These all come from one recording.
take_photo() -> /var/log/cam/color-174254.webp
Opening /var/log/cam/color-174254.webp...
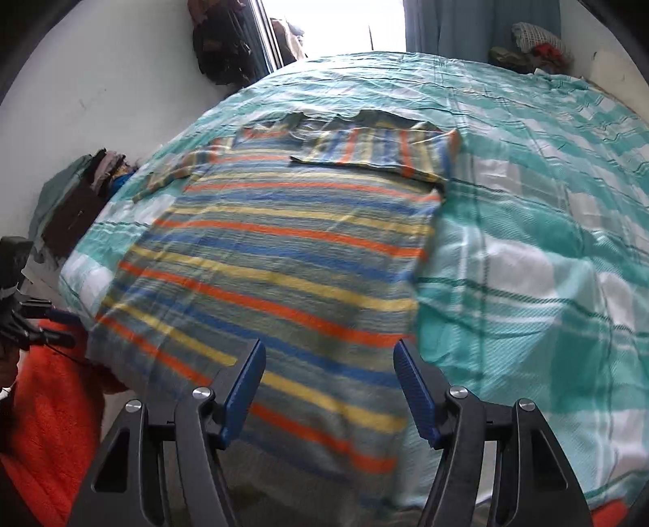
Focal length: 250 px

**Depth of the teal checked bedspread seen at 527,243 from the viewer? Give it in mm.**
Approx. 197 millimetres.

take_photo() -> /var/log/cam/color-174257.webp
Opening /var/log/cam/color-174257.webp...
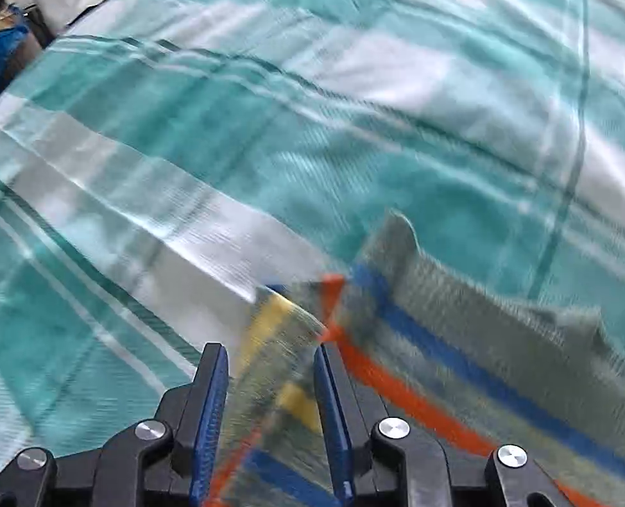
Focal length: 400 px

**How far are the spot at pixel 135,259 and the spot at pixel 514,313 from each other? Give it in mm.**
Approx. 174 millimetres.

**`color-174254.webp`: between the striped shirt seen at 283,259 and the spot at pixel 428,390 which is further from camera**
The striped shirt seen at 283,259.

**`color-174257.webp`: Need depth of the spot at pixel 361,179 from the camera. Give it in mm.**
Approx. 189 millimetres.

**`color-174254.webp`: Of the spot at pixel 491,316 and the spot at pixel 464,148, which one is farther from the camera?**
The spot at pixel 464,148.

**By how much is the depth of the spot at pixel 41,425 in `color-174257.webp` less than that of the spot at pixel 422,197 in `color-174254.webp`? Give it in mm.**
99 millimetres.

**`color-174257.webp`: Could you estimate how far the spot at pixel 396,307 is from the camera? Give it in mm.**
Approx. 161 millimetres.

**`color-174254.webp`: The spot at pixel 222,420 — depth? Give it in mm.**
Approx. 66 millimetres.

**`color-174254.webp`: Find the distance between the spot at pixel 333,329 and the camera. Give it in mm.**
Approx. 177 millimetres.

